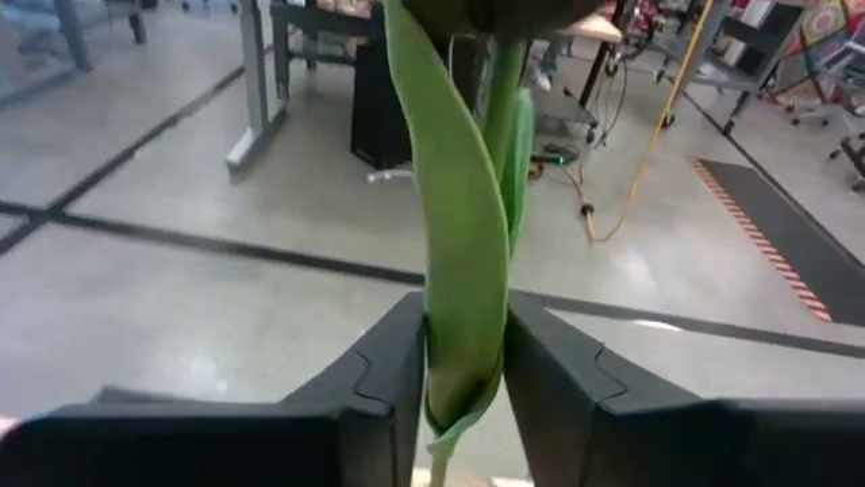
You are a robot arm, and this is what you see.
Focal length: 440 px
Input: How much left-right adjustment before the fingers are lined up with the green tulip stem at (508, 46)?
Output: Right 0.3 centimeters
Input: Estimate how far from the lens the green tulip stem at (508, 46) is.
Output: 7.5 centimeters
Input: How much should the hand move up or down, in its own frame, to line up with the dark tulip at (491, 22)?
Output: Up 6.4 centimeters
